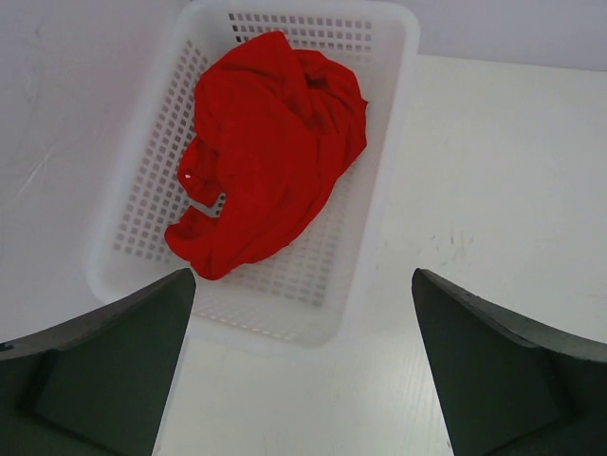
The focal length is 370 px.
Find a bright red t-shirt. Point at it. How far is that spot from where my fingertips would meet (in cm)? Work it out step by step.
Where the fingertips would meet: pixel (302, 277), depth: about 14.9 cm
Bright red t-shirt: pixel (270, 151), depth: about 39.1 cm
Forward = object depth - fingertip depth = 39.1 - 14.9 = 24.2 cm
Right of the fingertips: about -3.6 cm
Down from the fingertips: about -10.3 cm
Straight-line distance = sqrt(forward^2 + right^2 + down^2) = sqrt(24.2^2 + (-3.6)^2 + (-10.3)^2) = 26.5 cm
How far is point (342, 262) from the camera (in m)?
0.417
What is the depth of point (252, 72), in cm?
41.9
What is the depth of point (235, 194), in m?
0.391
